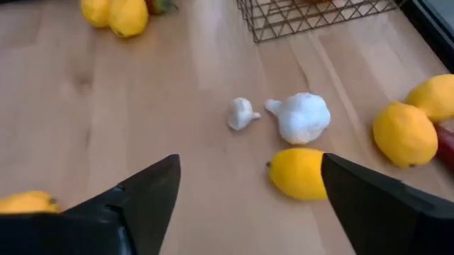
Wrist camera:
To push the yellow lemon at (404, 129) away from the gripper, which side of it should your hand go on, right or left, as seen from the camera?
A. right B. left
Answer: B. left
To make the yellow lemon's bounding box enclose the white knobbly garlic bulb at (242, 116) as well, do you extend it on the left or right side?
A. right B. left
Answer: B. left
